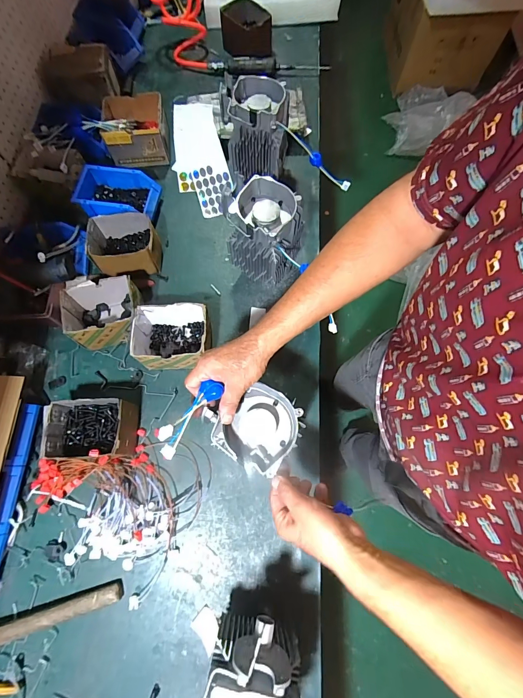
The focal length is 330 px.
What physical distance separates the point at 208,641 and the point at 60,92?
49.93 inches

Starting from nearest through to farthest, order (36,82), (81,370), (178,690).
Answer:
1. (178,690)
2. (81,370)
3. (36,82)

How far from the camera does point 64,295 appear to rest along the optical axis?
0.650 metres

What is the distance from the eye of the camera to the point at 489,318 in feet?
0.719

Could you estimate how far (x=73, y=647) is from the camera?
21.95 inches

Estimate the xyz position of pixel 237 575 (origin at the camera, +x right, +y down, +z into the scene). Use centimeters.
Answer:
(-4.3, 40.1, 59.7)

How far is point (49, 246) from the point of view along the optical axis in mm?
728

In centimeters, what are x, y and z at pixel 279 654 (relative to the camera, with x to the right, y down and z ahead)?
(2.2, 38.5, 42.8)

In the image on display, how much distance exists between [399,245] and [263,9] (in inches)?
41.99

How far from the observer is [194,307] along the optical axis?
65.5cm

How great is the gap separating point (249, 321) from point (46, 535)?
56.9cm

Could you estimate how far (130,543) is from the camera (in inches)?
23.29

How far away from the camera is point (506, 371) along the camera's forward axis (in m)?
0.217

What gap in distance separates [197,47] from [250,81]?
1.702 feet

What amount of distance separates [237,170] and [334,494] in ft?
3.495

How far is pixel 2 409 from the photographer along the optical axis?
0.589 meters

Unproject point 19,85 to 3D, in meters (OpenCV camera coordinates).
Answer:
(-0.570, -0.621, 0.739)

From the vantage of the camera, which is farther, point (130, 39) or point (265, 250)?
point (130, 39)

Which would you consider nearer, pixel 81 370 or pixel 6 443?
pixel 6 443

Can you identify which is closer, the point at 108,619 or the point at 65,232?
the point at 108,619

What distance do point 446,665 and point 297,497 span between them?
0.625 ft

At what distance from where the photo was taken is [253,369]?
440 mm

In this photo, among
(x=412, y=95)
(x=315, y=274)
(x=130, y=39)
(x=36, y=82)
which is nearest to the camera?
(x=315, y=274)
